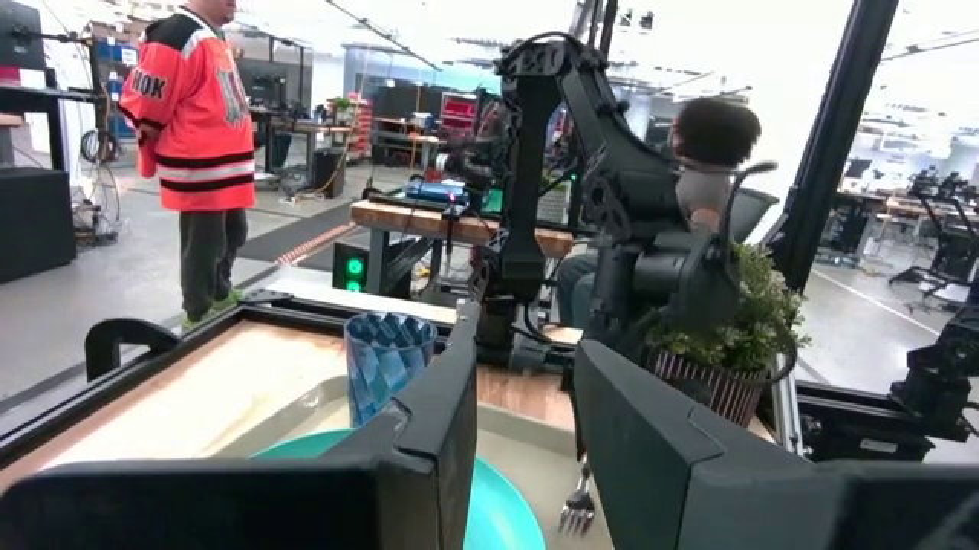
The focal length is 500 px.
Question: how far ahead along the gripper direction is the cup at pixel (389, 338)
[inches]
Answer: 14.1 inches or so.

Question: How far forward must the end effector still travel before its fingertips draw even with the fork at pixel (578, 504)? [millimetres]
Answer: Still 247 millimetres.

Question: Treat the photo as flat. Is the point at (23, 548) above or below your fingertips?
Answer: In the photo, the point at (23, 548) is below the fingertips.

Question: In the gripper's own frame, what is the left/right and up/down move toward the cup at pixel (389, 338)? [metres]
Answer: The alignment correction needed for the cup at pixel (389, 338) in the tool frame is 0.117 metres to the left and 0.174 metres down.

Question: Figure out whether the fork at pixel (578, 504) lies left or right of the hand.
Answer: I'm going with right.

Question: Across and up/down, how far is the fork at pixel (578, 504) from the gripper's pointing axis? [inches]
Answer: The alignment correction needed for the fork at pixel (578, 504) in the tool frame is 2.6 inches to the right and 11.2 inches down.

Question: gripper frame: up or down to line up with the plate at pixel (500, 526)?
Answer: To aim directly at the plate at pixel (500, 526), the end effector must shift, in its own frame, down.

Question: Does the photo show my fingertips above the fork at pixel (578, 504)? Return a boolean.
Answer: True.

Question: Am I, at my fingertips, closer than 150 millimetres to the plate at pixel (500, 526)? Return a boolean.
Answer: False

